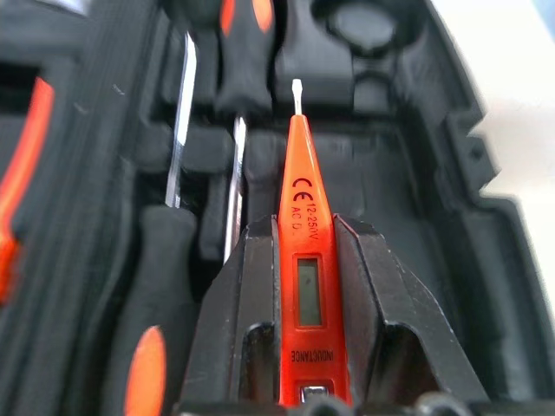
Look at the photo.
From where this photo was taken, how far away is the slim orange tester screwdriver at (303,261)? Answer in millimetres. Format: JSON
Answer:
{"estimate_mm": 89}
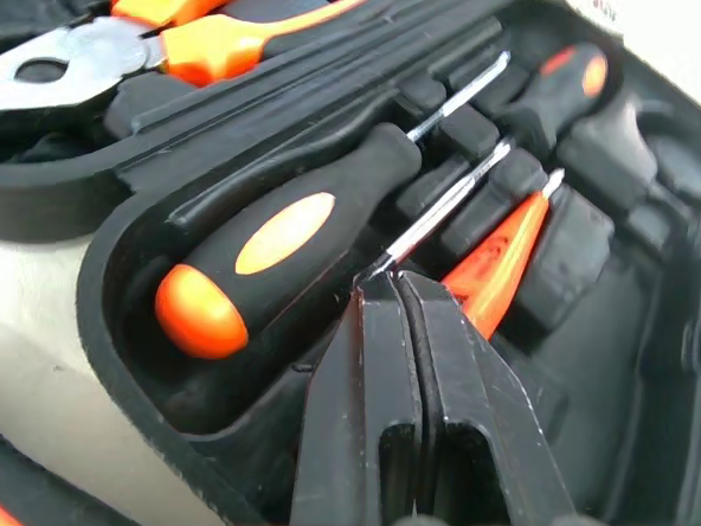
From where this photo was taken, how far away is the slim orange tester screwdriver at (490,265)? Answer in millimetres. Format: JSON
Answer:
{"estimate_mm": 121}
